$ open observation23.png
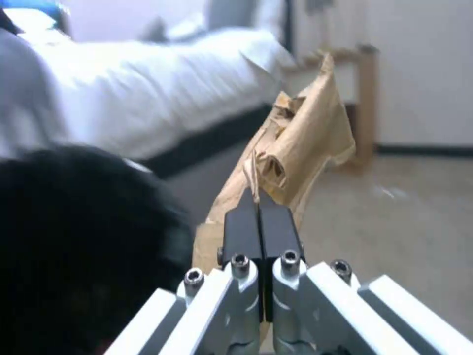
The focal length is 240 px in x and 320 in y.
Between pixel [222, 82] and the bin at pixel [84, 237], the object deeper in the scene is pixel [222, 82].
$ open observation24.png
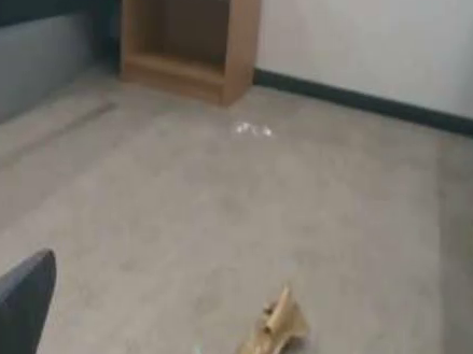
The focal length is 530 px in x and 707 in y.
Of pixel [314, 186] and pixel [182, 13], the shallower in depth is pixel [314, 186].
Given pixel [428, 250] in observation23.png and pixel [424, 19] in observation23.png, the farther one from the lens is pixel [424, 19] in observation23.png.
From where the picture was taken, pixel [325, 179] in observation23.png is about 123 cm away.
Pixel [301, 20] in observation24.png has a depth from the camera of 194 cm.
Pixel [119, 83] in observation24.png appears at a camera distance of 183 cm.
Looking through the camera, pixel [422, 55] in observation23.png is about 118 cm away.
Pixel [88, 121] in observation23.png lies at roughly 64 cm from the camera.
